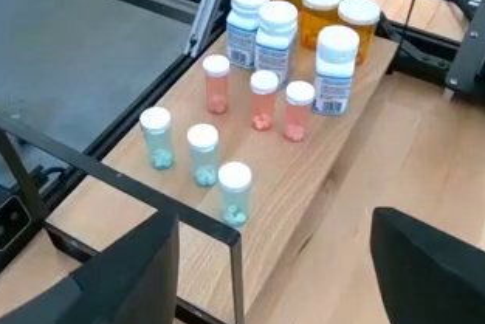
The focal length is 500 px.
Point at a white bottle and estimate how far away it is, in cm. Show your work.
Pixel: (278, 13)
Opposite edges: (256, 38), (293, 43)
Apparent size = √((293 − 256)² + (43 − 38)²) = 37 px
Real size ≈ 3.8 cm
Depth = focal length × real size ÷ apparent size = 500 × 3.8 ÷ 37 = 51.4 cm
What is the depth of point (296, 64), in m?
0.584
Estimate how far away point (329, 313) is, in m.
0.434
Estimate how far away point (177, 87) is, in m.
0.557
